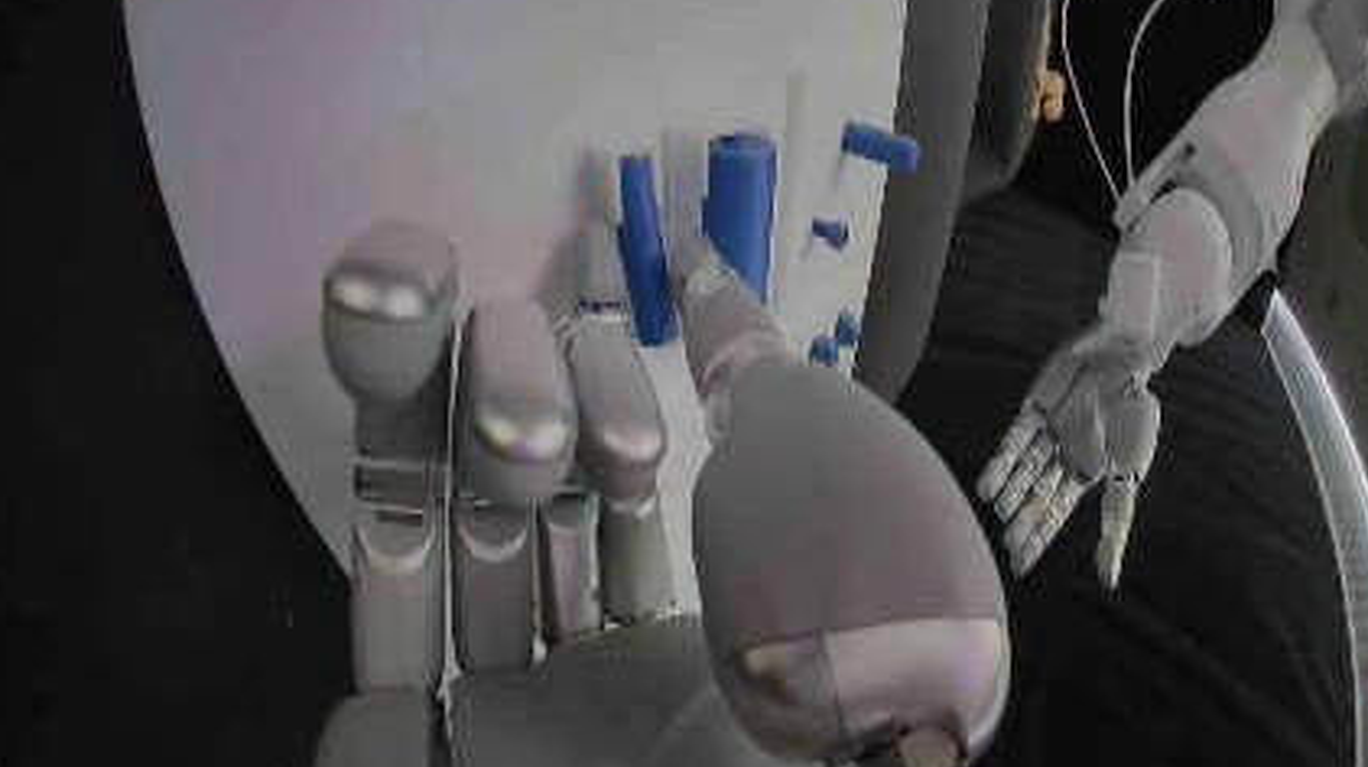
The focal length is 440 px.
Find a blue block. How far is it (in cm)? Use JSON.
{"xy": [745, 203], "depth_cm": 14.9}
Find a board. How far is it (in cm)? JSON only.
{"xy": [326, 73], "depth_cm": 7.6}
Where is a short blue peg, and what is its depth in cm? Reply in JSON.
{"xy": [641, 235], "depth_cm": 14.1}
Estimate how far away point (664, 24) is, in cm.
13.6
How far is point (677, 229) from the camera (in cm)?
17.2
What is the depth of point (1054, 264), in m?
1.624
